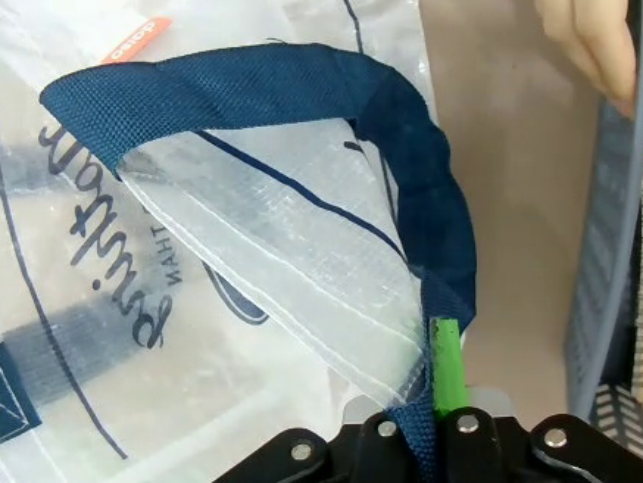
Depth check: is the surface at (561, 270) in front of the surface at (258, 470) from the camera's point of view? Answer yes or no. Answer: No
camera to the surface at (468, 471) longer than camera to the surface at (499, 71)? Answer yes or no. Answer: No
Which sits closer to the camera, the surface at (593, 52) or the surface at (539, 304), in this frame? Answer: The surface at (593, 52)
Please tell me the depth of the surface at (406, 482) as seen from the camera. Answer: 9 cm
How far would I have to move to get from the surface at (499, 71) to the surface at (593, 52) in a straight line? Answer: 11 cm
